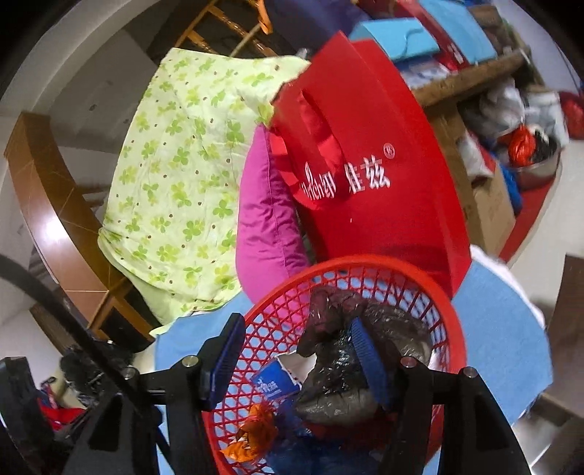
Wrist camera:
Relative to the camera, the crushed orange foil wrapper seen at (252, 433) sits at a depth of 12.9 centimeters.
Relative to the camera, the spot at pixel (219, 150) sits at a depth of 76.8 centimeters.
Relative to the camera, the spot at pixel (247, 430) sits at a depth of 13.2 centimeters.
Relative to the camera, the spot at pixel (437, 338) sits at a depth of 13.2 centimeters.
Relative to the camera, the spot at pixel (276, 432) sits at a depth of 14.3 centimeters.
Relative to the camera, the spot at pixel (320, 163) sits at a depth of 29.1 centimeters.
From where the picture was taken, the spot at pixel (180, 131) is about 93.5 centimeters away.
In the real scene, the spot at pixel (219, 150) and the crushed orange foil wrapper seen at (252, 433) are separated by 88.2 centimeters, point to point.
